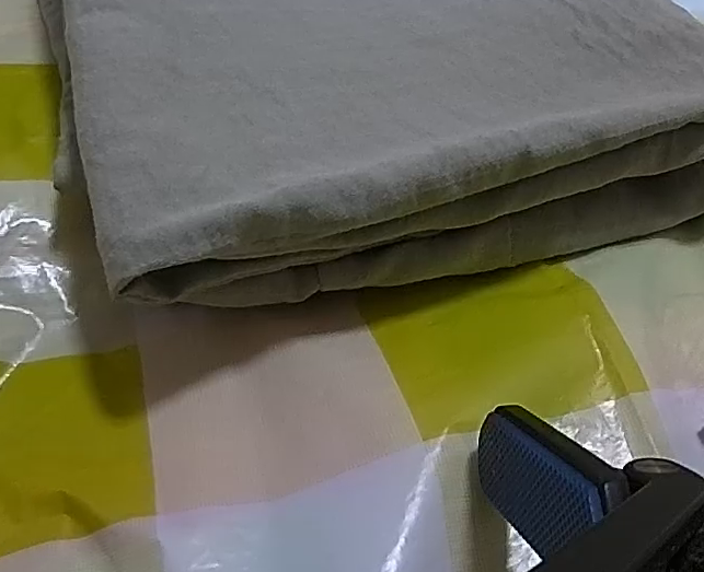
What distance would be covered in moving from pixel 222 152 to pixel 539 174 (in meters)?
0.08

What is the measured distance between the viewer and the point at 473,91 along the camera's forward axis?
0.22 meters

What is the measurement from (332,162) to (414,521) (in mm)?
84

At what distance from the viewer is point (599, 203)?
21.4cm

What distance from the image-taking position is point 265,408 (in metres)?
0.18

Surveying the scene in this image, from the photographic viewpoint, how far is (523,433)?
0.452 feet

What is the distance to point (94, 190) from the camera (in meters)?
0.18

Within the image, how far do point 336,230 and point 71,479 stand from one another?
82mm

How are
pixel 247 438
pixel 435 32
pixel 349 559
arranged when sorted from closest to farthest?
pixel 349 559 < pixel 247 438 < pixel 435 32

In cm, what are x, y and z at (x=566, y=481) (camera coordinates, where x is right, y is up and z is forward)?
(3.3, -2.9, 11.8)

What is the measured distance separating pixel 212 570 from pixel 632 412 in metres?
0.10

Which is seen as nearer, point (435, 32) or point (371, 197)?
point (371, 197)

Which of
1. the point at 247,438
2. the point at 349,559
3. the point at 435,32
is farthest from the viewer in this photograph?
the point at 435,32

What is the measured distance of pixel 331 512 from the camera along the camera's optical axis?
16.5 cm

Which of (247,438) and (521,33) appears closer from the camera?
(247,438)

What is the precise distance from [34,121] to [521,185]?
0.15m

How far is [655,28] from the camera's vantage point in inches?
9.38

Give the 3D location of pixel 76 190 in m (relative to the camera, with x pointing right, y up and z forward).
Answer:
(-0.079, 0.027, 0.224)

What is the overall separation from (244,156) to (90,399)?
0.07 metres

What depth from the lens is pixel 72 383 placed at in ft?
0.62

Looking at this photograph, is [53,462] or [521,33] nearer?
[53,462]

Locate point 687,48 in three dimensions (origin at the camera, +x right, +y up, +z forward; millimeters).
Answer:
(106, 70, 230)

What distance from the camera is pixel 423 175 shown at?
0.614 feet
